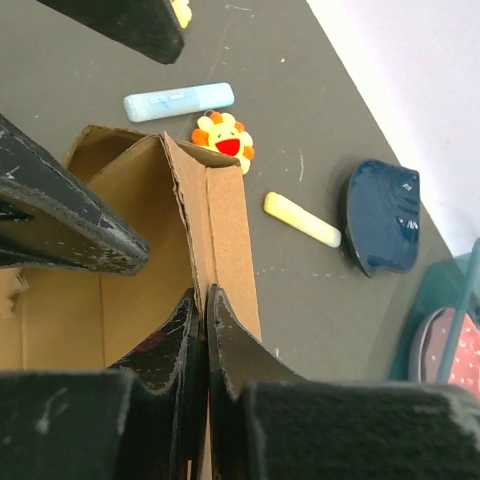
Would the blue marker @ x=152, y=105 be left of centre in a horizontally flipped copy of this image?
no
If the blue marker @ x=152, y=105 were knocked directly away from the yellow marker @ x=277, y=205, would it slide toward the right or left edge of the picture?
left
